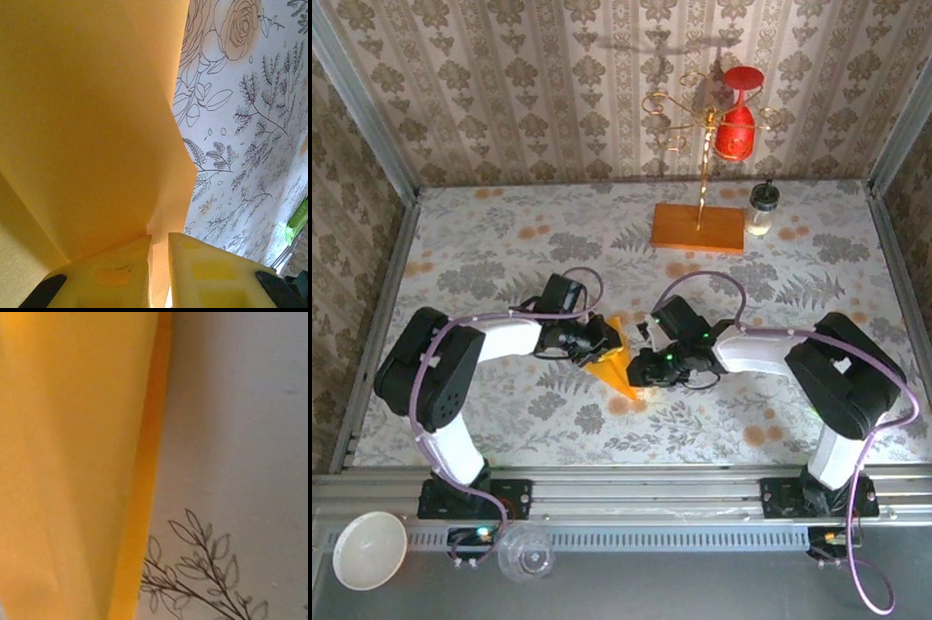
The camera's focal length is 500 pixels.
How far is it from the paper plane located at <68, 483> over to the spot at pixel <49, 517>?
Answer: About 1.1 cm apart.
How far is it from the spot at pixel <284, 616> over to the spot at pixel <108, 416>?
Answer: About 4.5 cm apart.
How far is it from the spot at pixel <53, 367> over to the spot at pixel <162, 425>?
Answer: About 2.2 cm apart.
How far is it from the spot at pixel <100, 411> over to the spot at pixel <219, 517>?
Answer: About 2.8 cm apart.
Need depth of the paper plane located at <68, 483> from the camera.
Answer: The paper plane located at <68, 483> sits about 9.3 cm away.
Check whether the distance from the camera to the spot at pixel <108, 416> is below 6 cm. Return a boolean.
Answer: false
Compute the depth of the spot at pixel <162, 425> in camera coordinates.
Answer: I'd say 9.0 cm.
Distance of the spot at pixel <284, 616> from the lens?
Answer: Around 8.7 cm.
